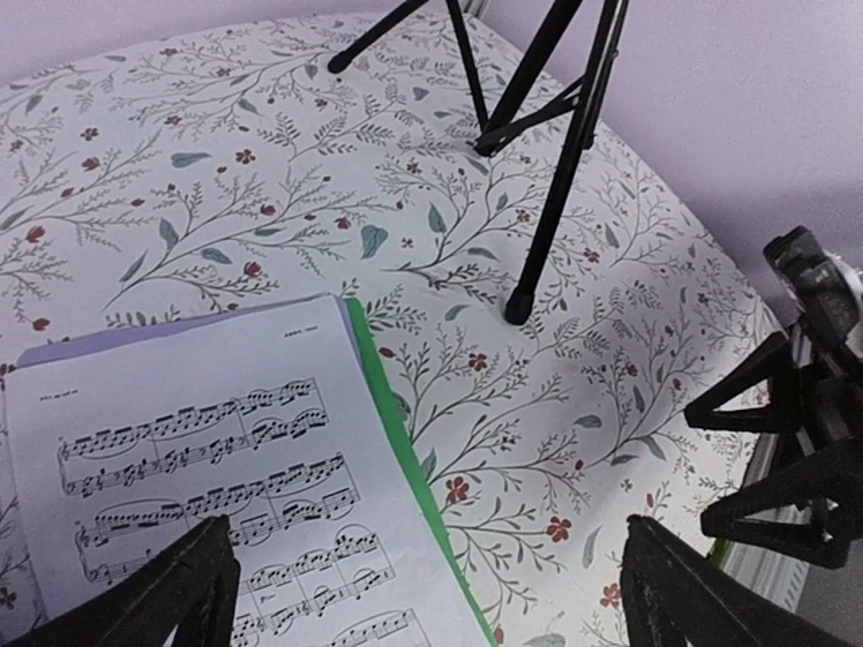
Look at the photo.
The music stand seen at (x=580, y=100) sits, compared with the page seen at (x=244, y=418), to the right in the photo.
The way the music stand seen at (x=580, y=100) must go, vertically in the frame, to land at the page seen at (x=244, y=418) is down.
